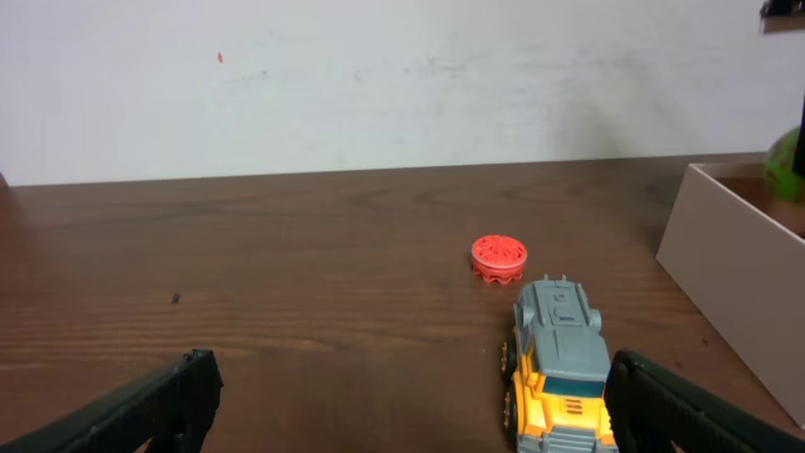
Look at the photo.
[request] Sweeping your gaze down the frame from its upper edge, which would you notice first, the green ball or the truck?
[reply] the green ball
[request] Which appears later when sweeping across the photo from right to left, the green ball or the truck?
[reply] the truck
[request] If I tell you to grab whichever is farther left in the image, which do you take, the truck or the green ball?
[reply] the truck
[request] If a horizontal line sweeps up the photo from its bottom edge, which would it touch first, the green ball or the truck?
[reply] the truck
